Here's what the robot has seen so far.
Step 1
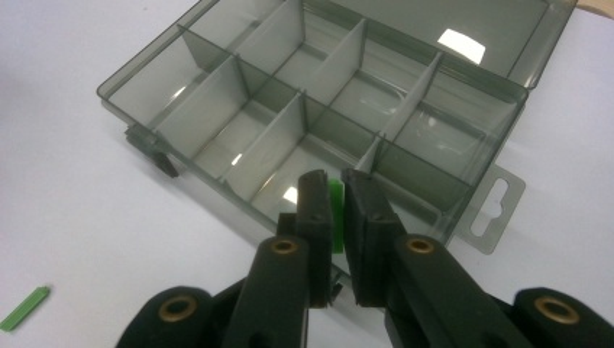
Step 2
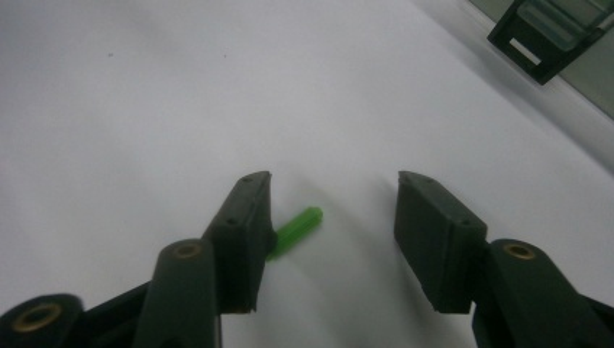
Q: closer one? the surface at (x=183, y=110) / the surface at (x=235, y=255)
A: The surface at (x=235, y=255)
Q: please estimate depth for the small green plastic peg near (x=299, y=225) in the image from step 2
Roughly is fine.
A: 4 inches
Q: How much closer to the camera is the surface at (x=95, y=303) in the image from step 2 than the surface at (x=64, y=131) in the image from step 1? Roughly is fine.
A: 4 inches
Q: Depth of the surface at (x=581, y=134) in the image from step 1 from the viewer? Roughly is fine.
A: 8 inches
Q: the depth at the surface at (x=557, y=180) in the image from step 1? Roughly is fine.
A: 7 inches
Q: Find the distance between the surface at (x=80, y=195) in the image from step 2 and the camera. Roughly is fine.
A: 5 inches
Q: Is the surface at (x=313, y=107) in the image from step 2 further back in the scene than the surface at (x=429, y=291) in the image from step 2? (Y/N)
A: Y
